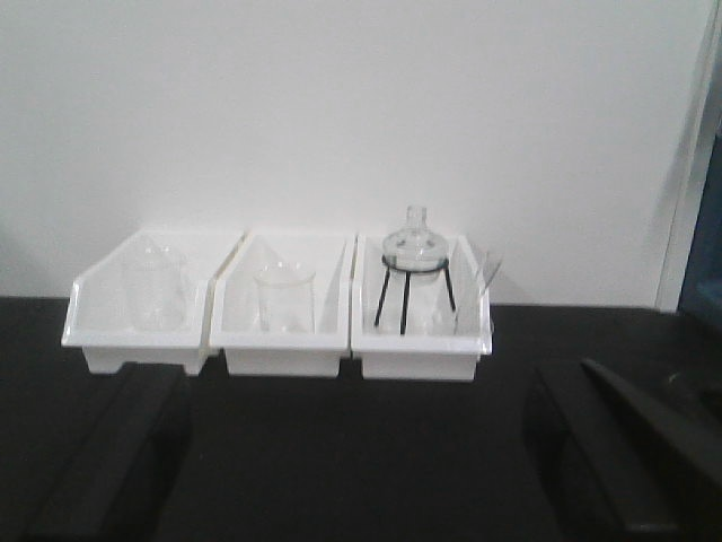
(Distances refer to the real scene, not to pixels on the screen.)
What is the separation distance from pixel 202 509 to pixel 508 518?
0.255 meters

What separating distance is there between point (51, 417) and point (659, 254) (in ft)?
2.629

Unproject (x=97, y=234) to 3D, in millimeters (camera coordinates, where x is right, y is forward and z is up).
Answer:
(-384, 819, 27)

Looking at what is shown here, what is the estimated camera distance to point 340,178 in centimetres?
77.7

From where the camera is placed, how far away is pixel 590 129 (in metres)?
0.744

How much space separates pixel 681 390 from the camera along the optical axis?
637mm

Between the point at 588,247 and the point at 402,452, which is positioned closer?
the point at 402,452

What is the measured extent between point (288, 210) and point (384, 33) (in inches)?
10.64

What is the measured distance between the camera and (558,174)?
0.767 metres

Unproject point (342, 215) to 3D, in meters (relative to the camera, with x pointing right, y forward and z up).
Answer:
(-0.026, 0.797, 0.054)

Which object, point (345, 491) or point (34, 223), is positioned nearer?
point (345, 491)

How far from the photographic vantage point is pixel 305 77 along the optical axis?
0.729 meters

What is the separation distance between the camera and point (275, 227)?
80.7cm

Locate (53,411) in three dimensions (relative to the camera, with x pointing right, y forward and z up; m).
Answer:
(-0.325, 0.595, -0.168)

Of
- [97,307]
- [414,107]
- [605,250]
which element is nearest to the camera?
[97,307]

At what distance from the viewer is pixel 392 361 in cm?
63.3

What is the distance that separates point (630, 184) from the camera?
0.769 meters

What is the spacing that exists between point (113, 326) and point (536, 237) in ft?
1.898

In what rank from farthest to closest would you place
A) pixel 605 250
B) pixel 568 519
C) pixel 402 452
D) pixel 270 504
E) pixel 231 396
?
pixel 605 250, pixel 231 396, pixel 402 452, pixel 270 504, pixel 568 519

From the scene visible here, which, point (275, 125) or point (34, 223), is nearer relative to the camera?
point (275, 125)

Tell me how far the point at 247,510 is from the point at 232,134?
0.482m

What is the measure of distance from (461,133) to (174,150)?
394 millimetres

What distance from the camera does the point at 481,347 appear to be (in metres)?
0.607
